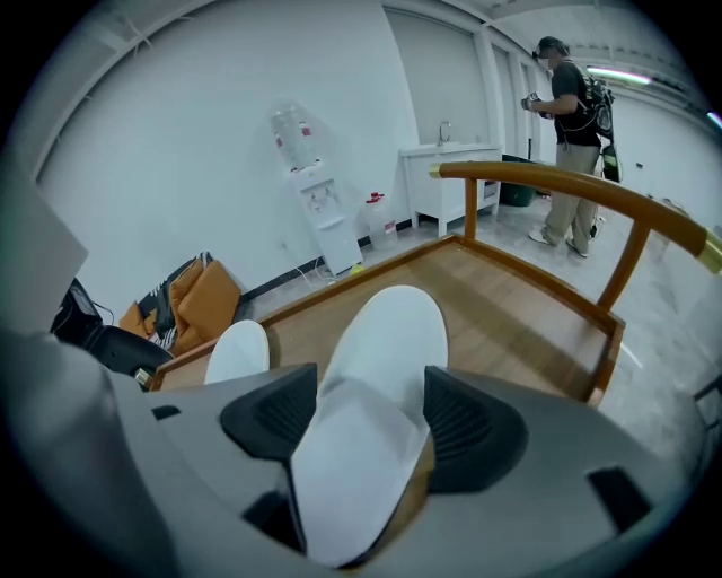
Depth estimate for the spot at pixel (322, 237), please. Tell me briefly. Approximately 122.9 centimetres.
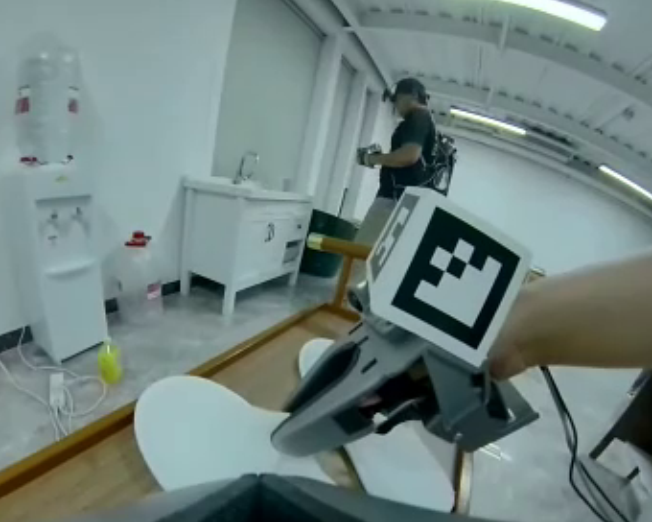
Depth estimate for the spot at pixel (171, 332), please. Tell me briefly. Approximately 139.5 centimetres.
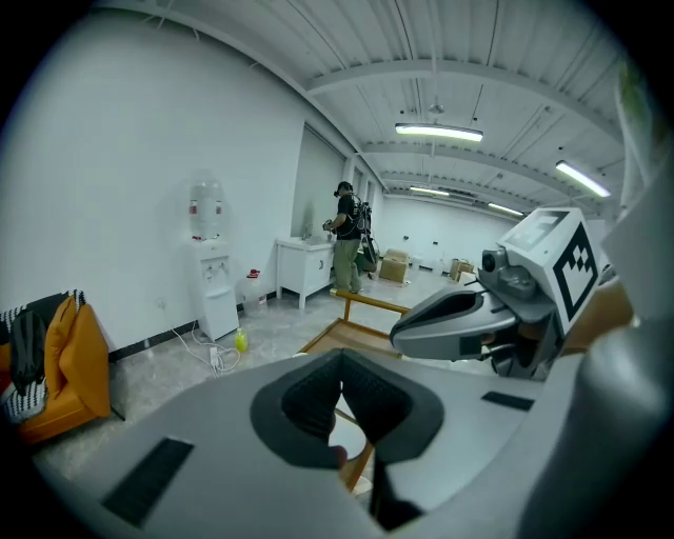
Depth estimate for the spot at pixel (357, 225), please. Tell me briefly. Approximately 210.8 centimetres.
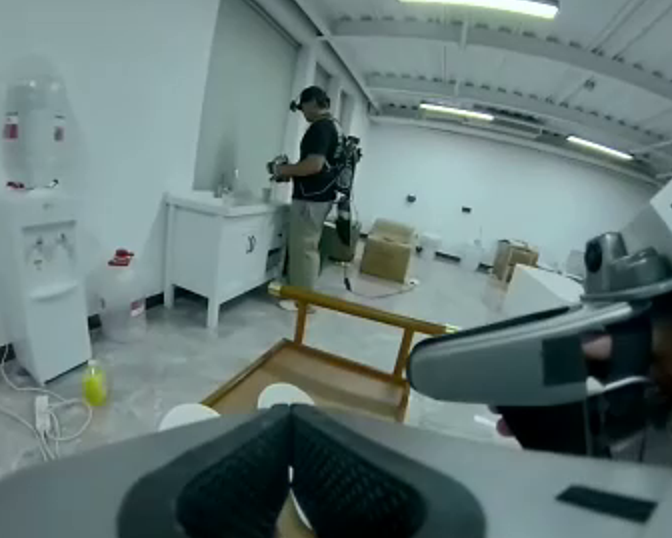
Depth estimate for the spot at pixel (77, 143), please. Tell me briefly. Approximately 103.8 centimetres.
